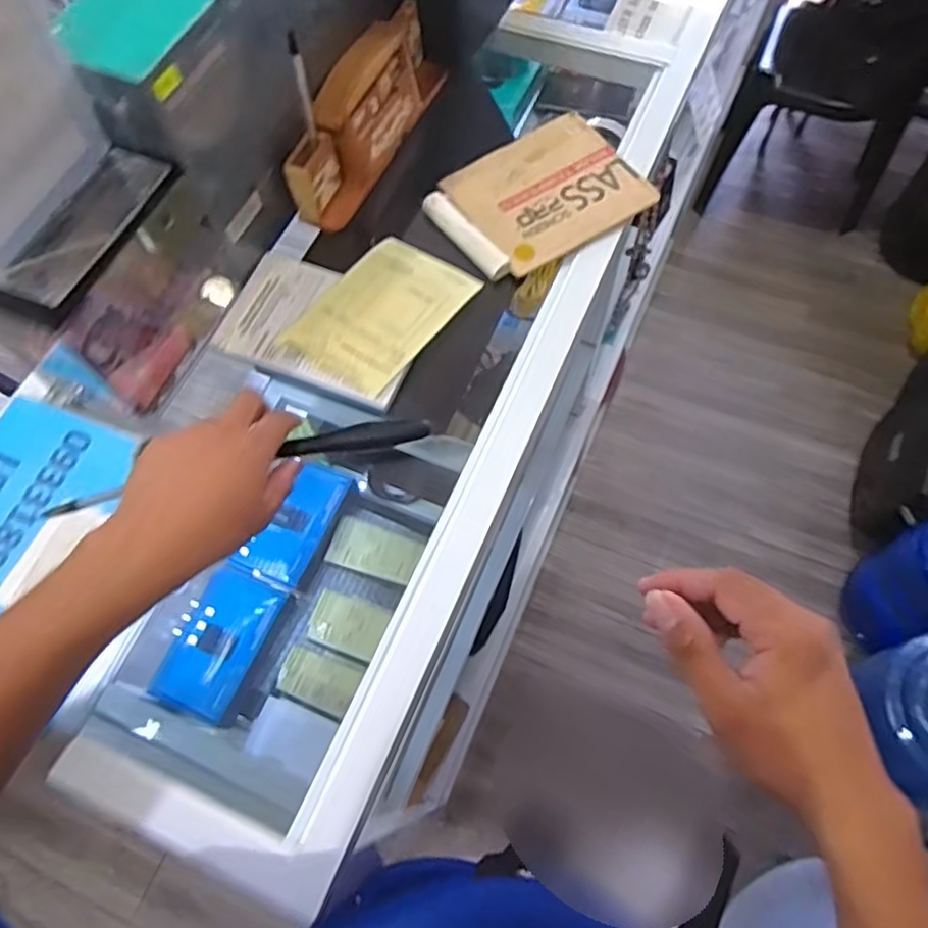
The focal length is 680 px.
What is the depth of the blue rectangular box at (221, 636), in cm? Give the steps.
Endpoints: (255, 577), (186, 714)
Real span ≈ 20.9 cm
Span in pixels = √((255 − 186)² + (714 − 577)²) = 153 px
Depth = focal length × real span / span in pixels = 680 × 20.9 / 153 = 92.9 cm
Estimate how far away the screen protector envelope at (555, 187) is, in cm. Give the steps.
Endpoints: (454, 245), (619, 156)
Real span ≈ 17.4 cm
Span in pixels = √((619 − 454)² + (245 − 156)²) = 187 px
Depth = focal length × real span / span in pixels = 680 × 17.4 / 187 = 63.3 cm
